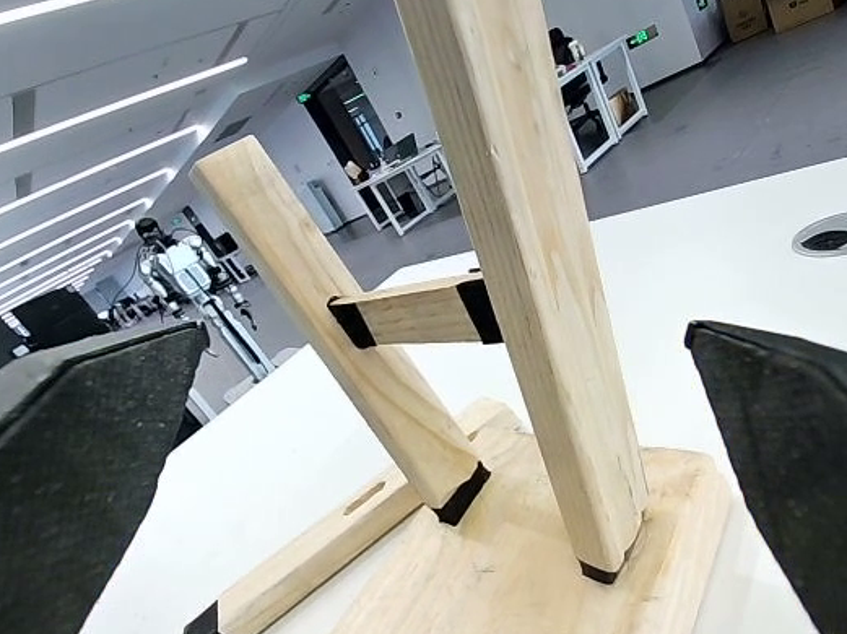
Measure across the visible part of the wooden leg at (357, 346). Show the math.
Actual span ≈ 21.9 cm
Edge pixels: (219, 151), (468, 502)
Span in the image = √((468 − 219)² + (502 − 151)²) = 430 px
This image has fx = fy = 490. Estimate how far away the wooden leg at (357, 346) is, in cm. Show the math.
Distance from the camera = focal length × actual span / span in the image = 490 × 21.9 / 430 = 25.0 cm
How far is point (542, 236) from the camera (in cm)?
13.8
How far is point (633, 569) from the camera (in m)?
0.185
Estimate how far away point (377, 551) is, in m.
0.306
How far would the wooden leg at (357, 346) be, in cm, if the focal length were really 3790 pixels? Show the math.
Distance from the camera = focal length × actual span / span in the image = 3790 × 21.9 / 430 = 193.0 cm
